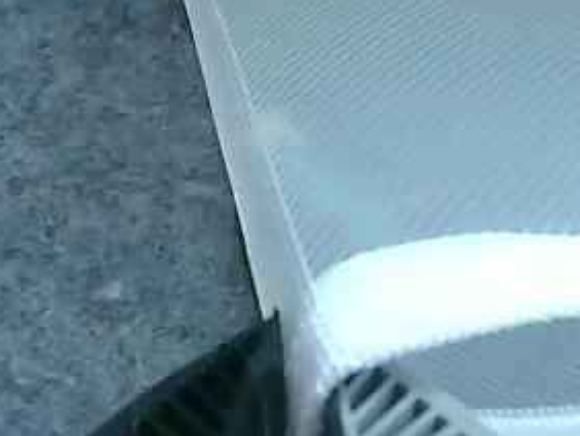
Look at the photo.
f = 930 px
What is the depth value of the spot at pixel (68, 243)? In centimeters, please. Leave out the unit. 29.2
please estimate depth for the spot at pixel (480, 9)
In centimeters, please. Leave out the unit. 26.2
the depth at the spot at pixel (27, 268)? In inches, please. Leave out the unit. 11.5
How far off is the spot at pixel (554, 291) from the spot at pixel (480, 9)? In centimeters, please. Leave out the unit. 15.8
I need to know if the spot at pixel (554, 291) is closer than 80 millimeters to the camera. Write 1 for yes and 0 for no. 0
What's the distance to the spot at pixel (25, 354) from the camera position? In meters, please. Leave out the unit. 0.292
